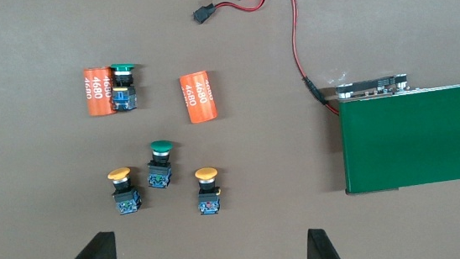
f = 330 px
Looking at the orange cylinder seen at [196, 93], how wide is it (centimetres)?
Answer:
4.4 cm.
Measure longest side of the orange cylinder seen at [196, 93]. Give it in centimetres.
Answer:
8.0 cm.
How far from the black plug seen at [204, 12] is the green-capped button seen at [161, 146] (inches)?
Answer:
9.4 in.
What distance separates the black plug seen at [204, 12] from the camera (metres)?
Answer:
0.538 m.
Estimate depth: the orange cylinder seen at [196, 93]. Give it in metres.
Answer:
0.529 m.
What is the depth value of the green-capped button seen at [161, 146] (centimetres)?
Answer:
56.2 cm.
